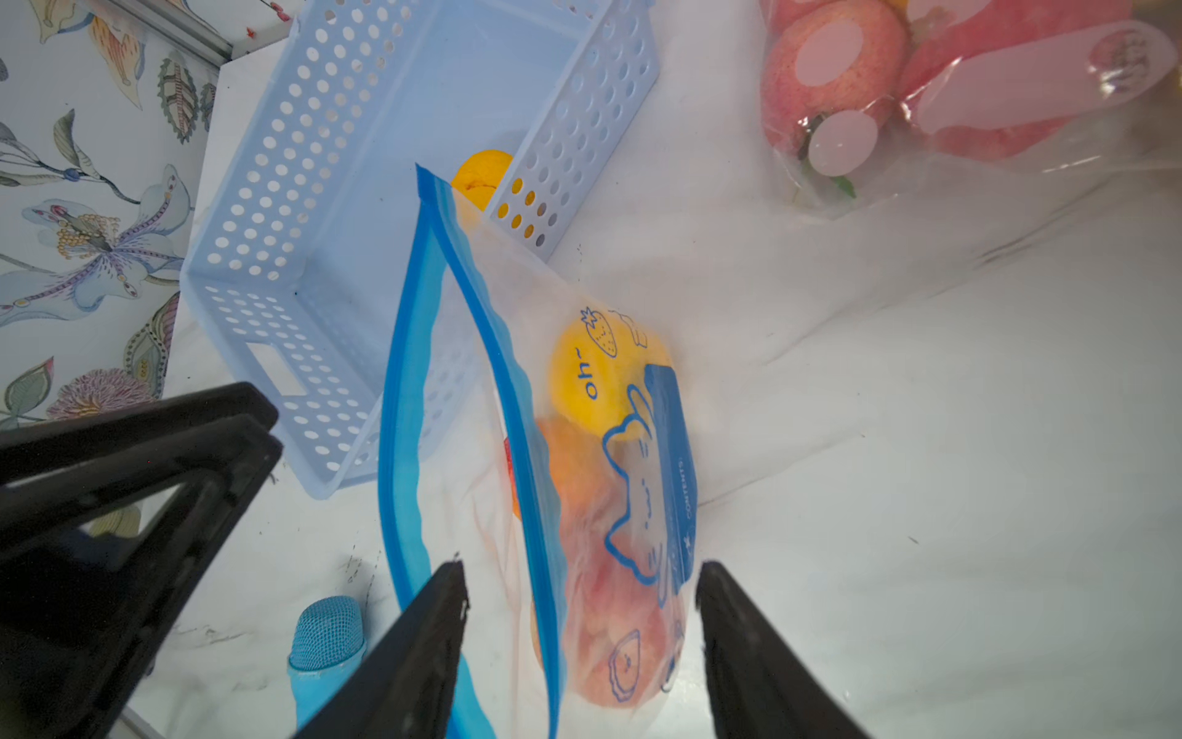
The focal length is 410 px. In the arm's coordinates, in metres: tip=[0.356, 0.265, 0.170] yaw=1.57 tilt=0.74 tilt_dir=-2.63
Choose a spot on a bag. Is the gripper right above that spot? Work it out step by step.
Bag: pixel (905, 88)
Going straight down, the gripper lands at: (690, 496)
Gap right in the picture ≈ 0.098 m
Gap up in the picture ≈ 0.159 m
Picture right, in the arm's axes = (cos(yaw), sin(yaw)) = (cos(1.57), sin(1.57)) = (0.001, 1.000)
Picture up, in the arm's axes = (-sin(yaw), cos(yaw)) = (-1.000, 0.001)
Move = gap right · picture right + gap up · picture up = 0.098 · (0.001, 1.000) + 0.159 · (-1.000, 0.001) = (-0.159, 0.098) m
New position = tip + move = (0.356, 0.265) + (-0.159, 0.098) = (0.197, 0.363) m
Distance to move = √((-0.159)² + 0.098²) = 0.187 m
Lined up (within 0.02 m)? 0.187 ≥ 0.02, so no
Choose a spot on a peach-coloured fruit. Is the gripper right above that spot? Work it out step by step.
Peach-coloured fruit: pixel (835, 60)
Going straight down, the gripper lands at: (690, 496)
Gap right in the picture ≈ 0.076 m
Gap up in the picture ≈ 0.180 m
Picture right, in the arm's axes = (cos(yaw), sin(yaw)) = (cos(1.57), sin(1.57)) = (0.001, 1.000)
Picture up, in the arm's axes = (-sin(yaw), cos(yaw)) = (-1.000, 0.001)
Move = gap right · picture right + gap up · picture up = 0.076 · (0.001, 1.000) + 0.180 · (-1.000, 0.001) = (-0.180, 0.076) m
New position = tip + move = (0.356, 0.265) + (-0.180, 0.076) = (0.176, 0.341) m
Distance to move = √((-0.180)² + 0.076²) = 0.195 m
Lined up (within 0.02 m)? 0.195 ≥ 0.02, so no
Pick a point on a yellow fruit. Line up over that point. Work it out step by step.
Yellow fruit: pixel (482, 173)
Going straight down, the gripper lands at: (690, 496)
Gap right in the picture ≈ -0.109 m
Gap up in the picture ≈ 0.177 m
Picture right, in the arm's axes = (cos(yaw), sin(yaw)) = (cos(1.57), sin(1.57)) = (0.001, 1.000)
Picture up, in the arm's axes = (-sin(yaw), cos(yaw)) = (-1.000, 0.001)
Move = gap right · picture right + gap up · picture up = -0.109 · (0.001, 1.000) + 0.177 · (-1.000, 0.001) = (-0.177, -0.109) m
New position = tip + move = (0.356, 0.265) + (-0.177, -0.109) = (0.179, 0.156) m
Distance to move = √((-0.177)² + (-0.109)²) = 0.208 m
Lined up before moving (within 0.02 m)? 0.208 ≥ 0.02, so no
